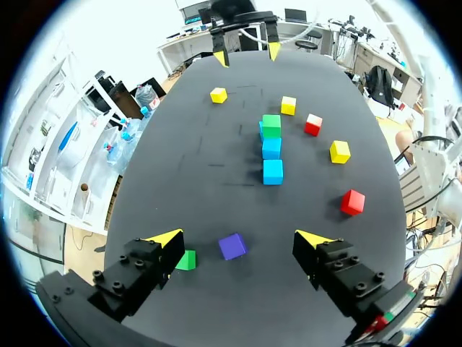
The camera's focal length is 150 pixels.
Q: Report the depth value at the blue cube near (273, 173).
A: 22.4 centimetres
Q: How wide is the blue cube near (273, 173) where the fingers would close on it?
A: 2.9 centimetres
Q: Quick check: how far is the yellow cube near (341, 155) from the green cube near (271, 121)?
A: 13.6 centimetres
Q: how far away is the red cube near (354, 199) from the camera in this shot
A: 18.3 centimetres
